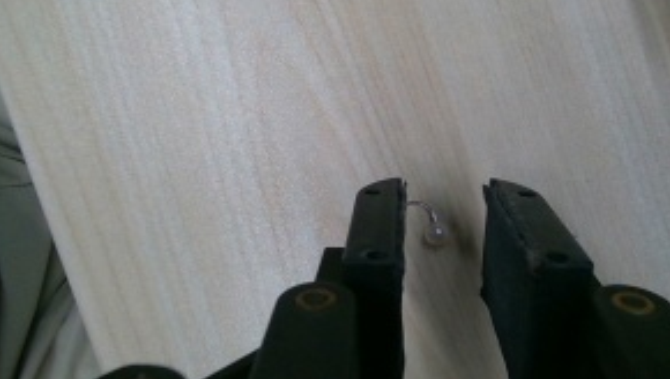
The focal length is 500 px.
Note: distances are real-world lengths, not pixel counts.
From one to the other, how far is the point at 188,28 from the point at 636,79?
4.25 inches

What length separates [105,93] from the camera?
132mm

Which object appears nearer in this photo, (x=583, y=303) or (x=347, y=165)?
(x=583, y=303)

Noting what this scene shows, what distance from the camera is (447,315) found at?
0.391ft

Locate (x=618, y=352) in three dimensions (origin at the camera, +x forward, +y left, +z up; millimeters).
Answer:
(54, -32, -19)

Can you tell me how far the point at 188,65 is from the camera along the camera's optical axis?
0.421ft

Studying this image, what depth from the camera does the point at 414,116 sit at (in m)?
0.118

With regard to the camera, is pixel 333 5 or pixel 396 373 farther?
pixel 333 5

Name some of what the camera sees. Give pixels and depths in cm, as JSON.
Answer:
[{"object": "bead", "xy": [430, 225], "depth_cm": 11.9}]

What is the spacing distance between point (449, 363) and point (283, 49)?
0.283 ft

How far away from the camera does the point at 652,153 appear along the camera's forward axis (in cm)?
10.8

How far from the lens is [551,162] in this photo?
11.3 cm

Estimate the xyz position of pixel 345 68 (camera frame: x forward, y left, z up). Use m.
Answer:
(0.121, -0.003, 0.029)

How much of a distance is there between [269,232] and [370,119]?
0.037 m

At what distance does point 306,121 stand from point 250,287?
1.71 inches

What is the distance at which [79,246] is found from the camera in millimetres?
136

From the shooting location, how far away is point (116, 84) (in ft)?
0.432

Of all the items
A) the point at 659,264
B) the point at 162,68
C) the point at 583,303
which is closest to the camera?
the point at 583,303
